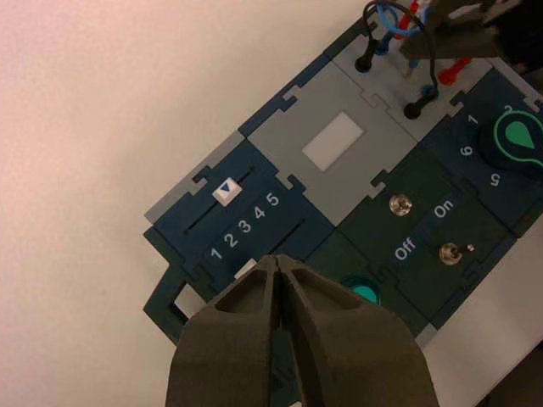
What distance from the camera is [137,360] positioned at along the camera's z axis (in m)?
0.338

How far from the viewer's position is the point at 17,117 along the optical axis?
364mm

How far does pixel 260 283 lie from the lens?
108mm

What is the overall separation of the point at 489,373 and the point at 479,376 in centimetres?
1.0

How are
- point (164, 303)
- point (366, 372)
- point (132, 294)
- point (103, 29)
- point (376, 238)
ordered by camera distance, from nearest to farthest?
point (366, 372)
point (164, 303)
point (376, 238)
point (132, 294)
point (103, 29)

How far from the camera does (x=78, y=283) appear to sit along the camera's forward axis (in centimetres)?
34.4

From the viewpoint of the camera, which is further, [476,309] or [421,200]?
[476,309]

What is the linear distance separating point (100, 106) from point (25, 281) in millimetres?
189

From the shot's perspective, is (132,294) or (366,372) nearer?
(366,372)

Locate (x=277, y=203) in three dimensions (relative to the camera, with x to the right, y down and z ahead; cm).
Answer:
(0.5, 0.0, 28.6)

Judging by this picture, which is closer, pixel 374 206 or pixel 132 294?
pixel 374 206

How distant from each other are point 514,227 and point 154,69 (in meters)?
0.367

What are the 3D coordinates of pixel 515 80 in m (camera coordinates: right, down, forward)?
(0.207, -0.105, 0.321)

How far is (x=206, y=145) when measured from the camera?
37.7cm

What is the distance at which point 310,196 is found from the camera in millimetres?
289

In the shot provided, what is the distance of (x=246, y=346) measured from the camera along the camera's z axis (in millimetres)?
74

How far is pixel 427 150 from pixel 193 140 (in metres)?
0.221

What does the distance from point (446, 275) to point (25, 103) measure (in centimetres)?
42.9

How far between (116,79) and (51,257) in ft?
0.637

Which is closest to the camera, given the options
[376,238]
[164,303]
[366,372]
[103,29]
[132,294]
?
[366,372]

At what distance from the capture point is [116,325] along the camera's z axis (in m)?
0.341

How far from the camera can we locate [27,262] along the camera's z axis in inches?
13.50

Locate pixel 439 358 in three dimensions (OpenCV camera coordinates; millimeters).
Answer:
(162, 151, 363)
